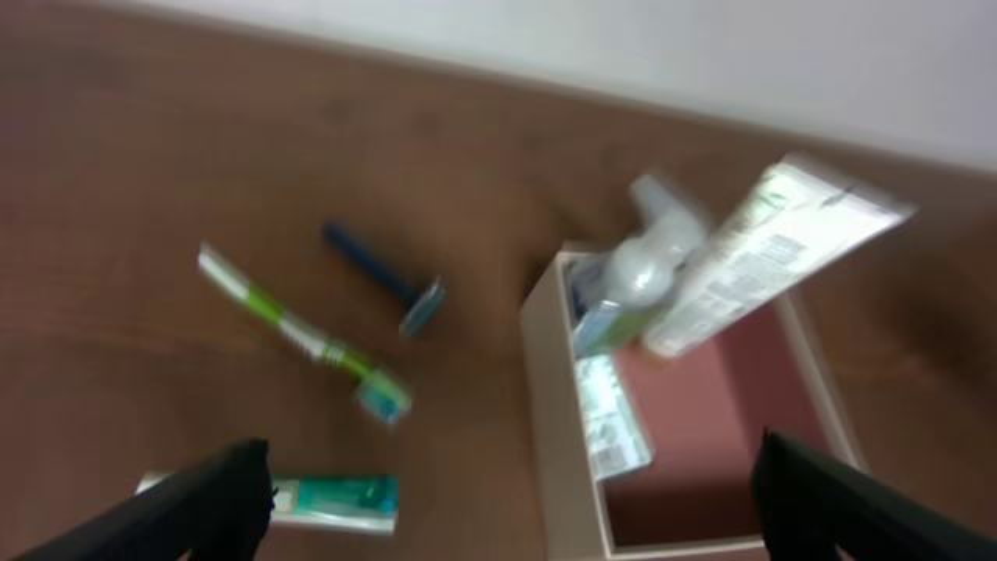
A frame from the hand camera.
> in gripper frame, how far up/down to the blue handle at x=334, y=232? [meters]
down by 0.072
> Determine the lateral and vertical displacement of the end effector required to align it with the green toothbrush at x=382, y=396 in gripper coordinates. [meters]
left by 0.084 and down by 0.156
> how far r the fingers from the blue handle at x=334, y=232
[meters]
0.348
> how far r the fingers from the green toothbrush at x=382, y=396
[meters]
0.275
